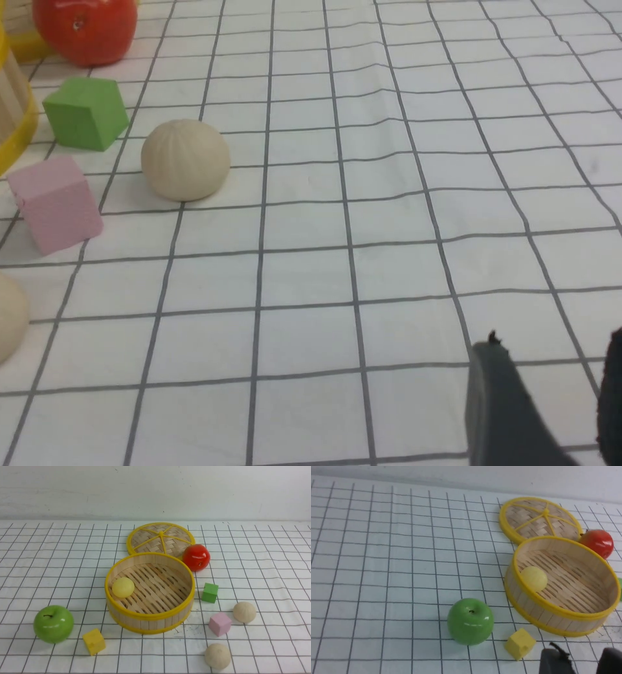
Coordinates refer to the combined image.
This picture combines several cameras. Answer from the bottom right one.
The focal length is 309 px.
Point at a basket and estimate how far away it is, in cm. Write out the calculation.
Pixel: (548, 617)
Edges: (510, 564), (615, 609)
Span in the image = √((615 − 510)² + (609 − 564)²) = 114 px
Actual span ≈ 20.9 cm
Depth = focal length × actual span / span in the image = 309 × 20.9 / 114 = 56.6 cm
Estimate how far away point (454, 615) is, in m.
0.51
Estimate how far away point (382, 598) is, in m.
0.58
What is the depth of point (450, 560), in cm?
67.6
